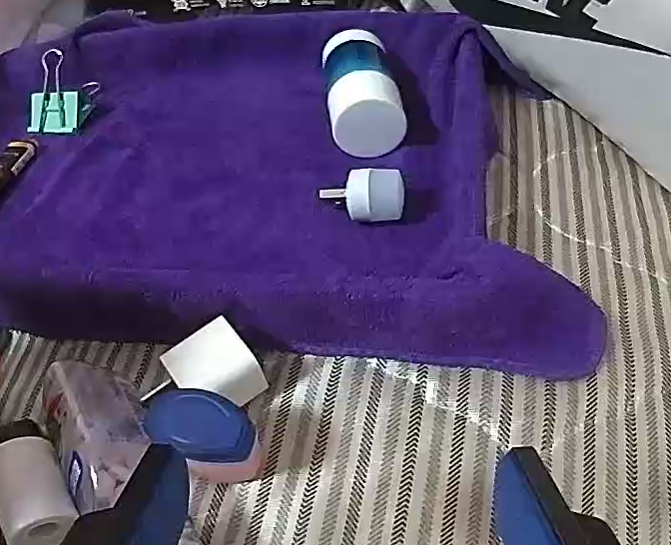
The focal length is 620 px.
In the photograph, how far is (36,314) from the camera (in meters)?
0.24

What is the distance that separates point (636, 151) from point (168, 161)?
242mm

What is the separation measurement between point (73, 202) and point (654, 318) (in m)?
0.29

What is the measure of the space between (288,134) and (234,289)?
0.13 meters

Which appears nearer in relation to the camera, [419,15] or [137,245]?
[137,245]

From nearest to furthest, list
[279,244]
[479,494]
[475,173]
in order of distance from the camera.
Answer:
[479,494] → [475,173] → [279,244]

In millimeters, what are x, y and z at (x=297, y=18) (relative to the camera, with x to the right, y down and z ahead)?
(-23, -152, 345)

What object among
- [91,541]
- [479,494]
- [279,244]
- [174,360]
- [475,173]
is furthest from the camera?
[279,244]

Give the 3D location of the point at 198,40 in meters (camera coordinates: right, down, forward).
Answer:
(-0.086, -0.146, 0.361)

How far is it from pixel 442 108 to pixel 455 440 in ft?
0.59

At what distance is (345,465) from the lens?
0.20m

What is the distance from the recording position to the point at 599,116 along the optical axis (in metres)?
0.28

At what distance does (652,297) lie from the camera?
235mm

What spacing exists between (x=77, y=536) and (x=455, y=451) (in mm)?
147

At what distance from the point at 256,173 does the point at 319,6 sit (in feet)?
0.59

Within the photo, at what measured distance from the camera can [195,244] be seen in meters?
0.28

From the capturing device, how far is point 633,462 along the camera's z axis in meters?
0.19

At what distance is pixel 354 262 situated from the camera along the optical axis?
25.8 centimetres

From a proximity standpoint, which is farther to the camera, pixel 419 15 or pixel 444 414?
pixel 419 15

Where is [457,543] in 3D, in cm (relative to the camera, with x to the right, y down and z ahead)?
(3.9, 8.7, 18.2)

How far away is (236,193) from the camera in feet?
0.97

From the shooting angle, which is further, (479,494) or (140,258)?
(140,258)

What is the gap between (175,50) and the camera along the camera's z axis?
1.202ft
